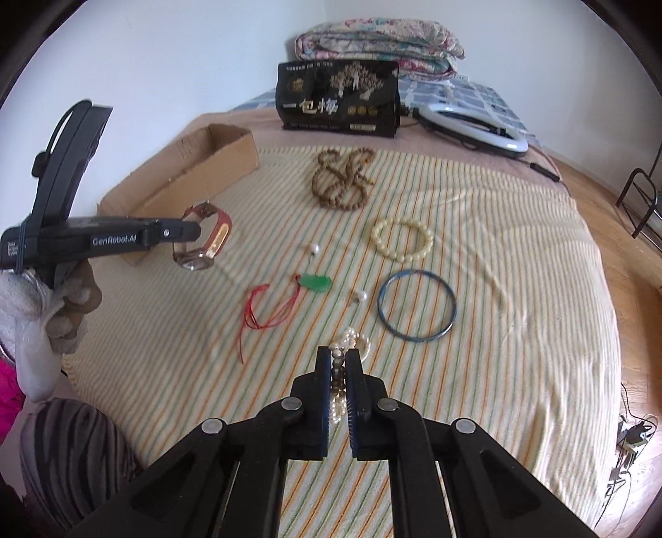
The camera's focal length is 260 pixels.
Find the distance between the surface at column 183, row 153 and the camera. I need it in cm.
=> It's 37.0 centimeters away.
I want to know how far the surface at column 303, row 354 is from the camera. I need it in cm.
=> I'd estimate 19.2 centimeters.
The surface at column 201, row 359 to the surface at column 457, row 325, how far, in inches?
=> Just about 8.7 inches.
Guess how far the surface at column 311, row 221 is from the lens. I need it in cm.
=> About 27.1 centimeters from the camera.
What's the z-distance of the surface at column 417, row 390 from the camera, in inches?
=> Estimated at 6.7 inches.
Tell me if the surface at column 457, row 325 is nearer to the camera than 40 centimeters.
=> Yes
